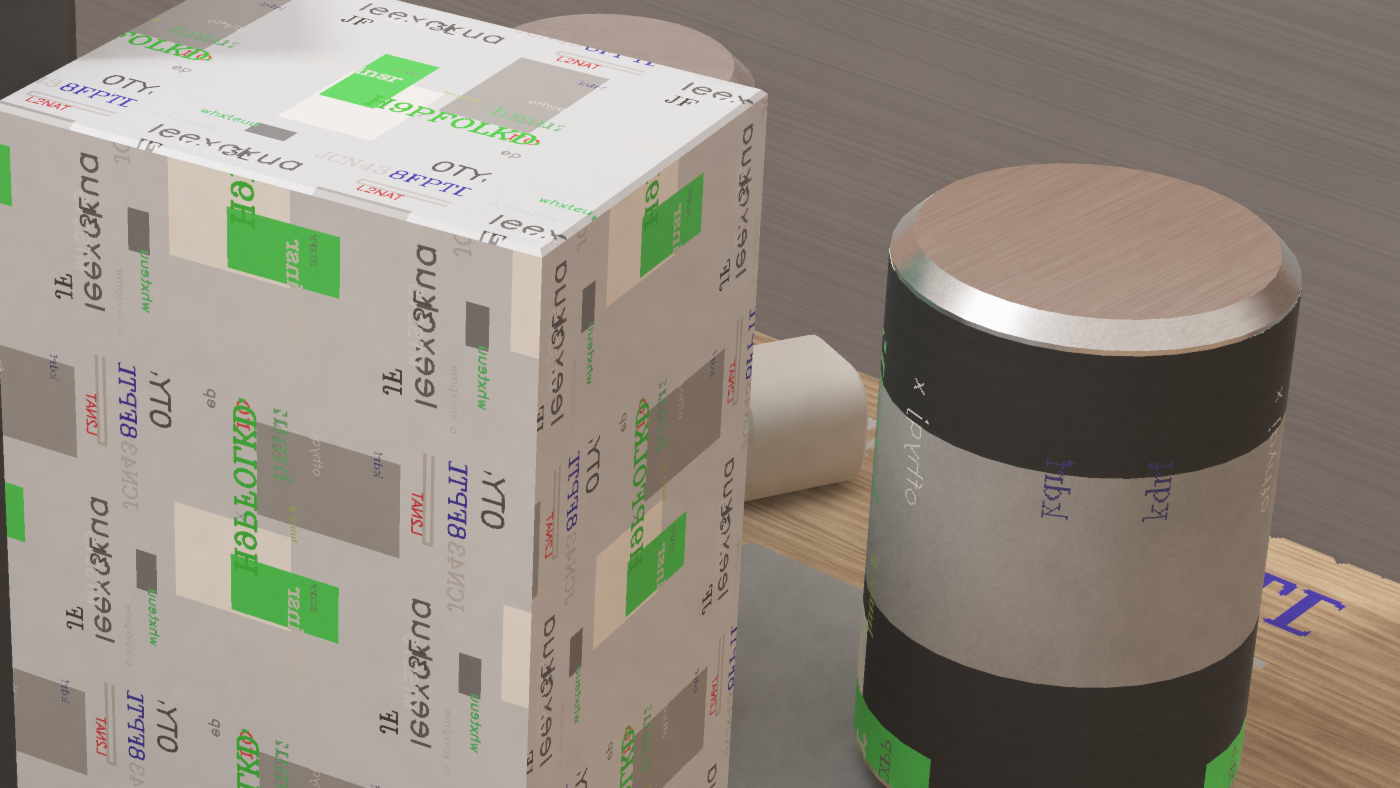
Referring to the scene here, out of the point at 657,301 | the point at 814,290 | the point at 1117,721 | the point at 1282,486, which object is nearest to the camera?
the point at 657,301

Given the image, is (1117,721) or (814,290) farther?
(814,290)

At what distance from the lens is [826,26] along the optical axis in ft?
3.663

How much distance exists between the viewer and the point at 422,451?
543 millimetres

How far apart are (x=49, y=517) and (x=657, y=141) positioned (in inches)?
4.38

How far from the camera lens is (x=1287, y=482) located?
3.501 ft

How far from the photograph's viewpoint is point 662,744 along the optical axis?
601 mm

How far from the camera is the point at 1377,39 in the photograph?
1001 mm

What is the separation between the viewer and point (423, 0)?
3.995 feet

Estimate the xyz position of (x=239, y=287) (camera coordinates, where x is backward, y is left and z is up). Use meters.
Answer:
(-0.547, 0.065, 0.015)

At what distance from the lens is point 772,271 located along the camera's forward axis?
116.2 cm

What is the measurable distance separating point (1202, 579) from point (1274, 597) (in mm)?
116

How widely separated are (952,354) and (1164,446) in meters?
0.040

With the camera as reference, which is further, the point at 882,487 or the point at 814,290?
the point at 814,290

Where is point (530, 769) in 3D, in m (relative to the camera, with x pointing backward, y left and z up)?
(-0.559, 0.025, -0.055)

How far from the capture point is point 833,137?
112.9 centimetres

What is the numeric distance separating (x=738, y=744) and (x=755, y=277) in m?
0.174

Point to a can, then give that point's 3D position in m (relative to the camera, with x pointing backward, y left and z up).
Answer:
[1072,482], at (-0.672, -0.065, -0.015)
